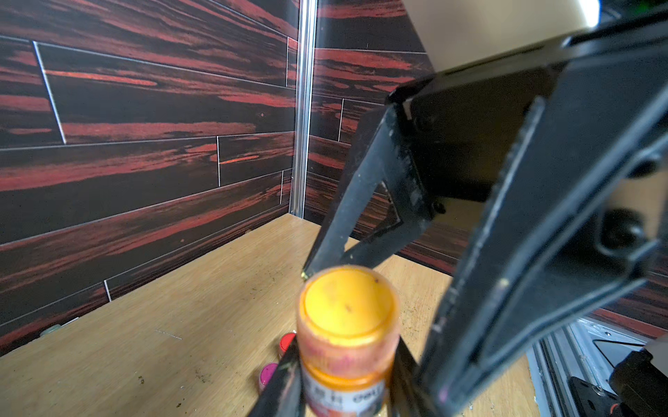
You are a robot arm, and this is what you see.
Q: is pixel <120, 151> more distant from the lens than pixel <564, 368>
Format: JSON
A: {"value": false}
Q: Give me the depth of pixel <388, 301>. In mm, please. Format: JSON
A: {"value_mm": 73}
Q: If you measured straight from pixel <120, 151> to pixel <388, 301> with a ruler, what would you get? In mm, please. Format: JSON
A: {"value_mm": 477}
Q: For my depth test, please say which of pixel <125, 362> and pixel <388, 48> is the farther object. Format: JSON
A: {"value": "pixel <388, 48>"}
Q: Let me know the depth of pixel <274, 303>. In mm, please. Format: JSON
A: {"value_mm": 457}
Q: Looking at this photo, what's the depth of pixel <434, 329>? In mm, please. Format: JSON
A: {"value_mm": 63}
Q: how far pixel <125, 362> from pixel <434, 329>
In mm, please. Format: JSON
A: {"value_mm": 458}
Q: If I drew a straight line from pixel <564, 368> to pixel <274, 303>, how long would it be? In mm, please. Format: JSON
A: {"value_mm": 545}
